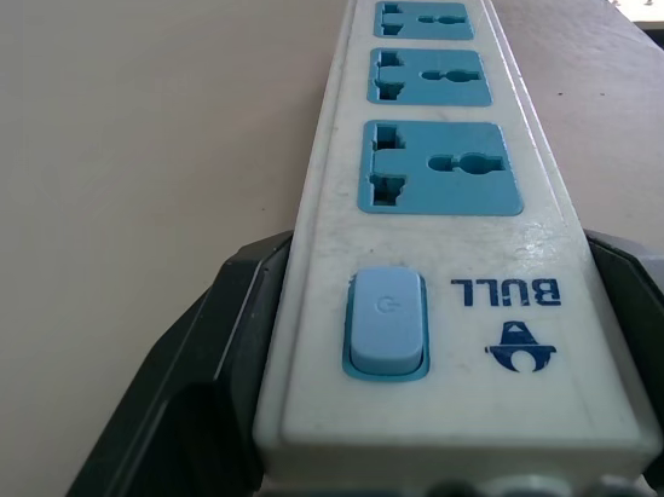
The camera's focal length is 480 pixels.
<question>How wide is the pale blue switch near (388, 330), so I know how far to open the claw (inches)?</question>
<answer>0.4 in</answer>
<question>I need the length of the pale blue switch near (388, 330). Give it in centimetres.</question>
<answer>1.7 cm</answer>
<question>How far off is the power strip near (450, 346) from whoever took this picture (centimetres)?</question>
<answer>7.3 cm</answer>
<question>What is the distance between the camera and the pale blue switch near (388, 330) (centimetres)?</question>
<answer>7.1 cm</answer>
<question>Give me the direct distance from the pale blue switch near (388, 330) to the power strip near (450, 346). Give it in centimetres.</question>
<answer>1.0 cm</answer>
